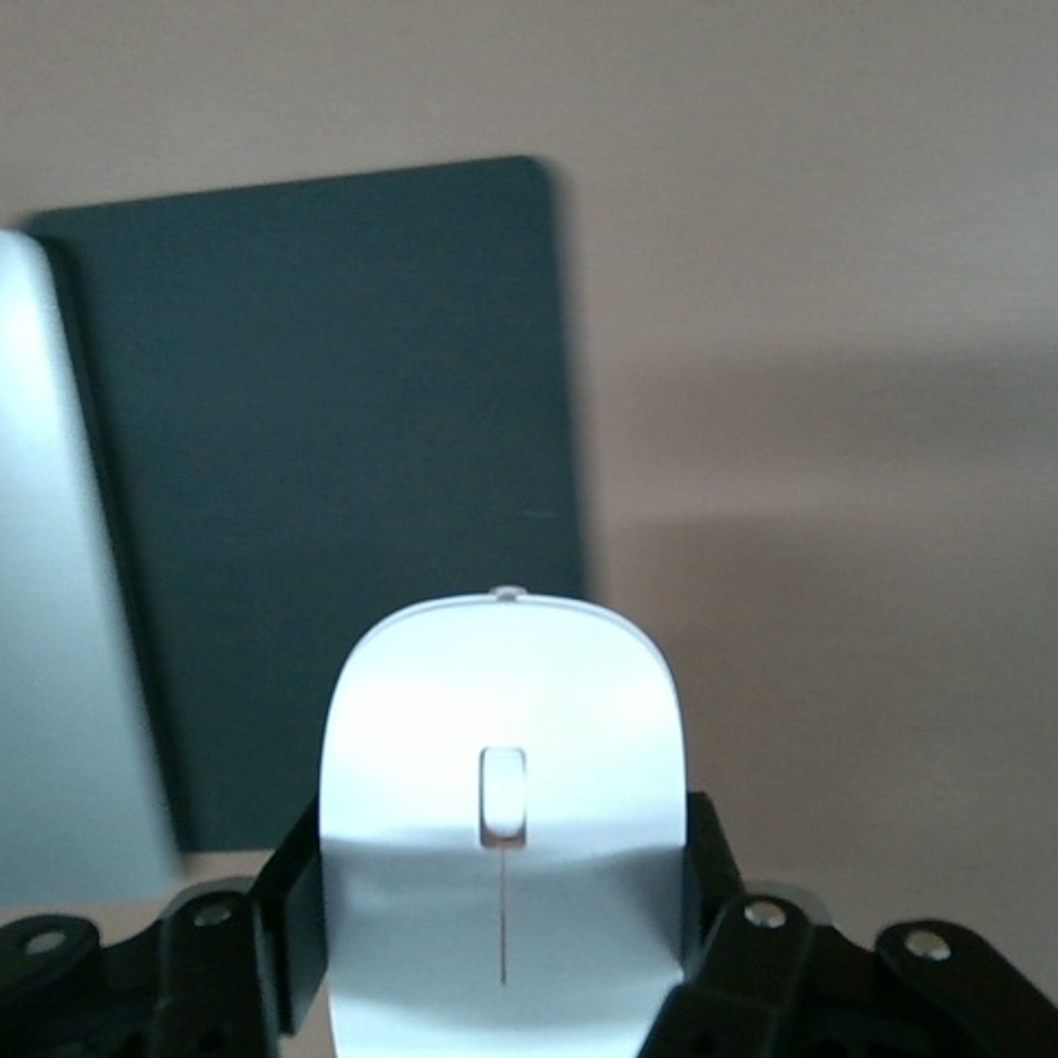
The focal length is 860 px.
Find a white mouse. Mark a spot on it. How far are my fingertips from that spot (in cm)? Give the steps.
Where the fingertips would meet: at (511, 861), depth ≈ 16.4 cm
White mouse: at (501, 792), depth ≈ 13.6 cm
Forward = object depth - fingertip depth = 13.6 - 16.4 = -2.8 cm
Right of the fingertips ≈ 0.0 cm
Down from the fingertips ≈ -2.2 cm
Distance = sqrt(forward^2 + right^2 + down^2) = sqrt((-2.8)^2 + 0.0^2 + (-2.2)^2) = 3.6 cm
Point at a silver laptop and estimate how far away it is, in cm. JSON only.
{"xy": [7, 783], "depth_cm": 27.5}
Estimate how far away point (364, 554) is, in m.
0.26
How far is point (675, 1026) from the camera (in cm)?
8.6
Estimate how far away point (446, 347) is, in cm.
24.7
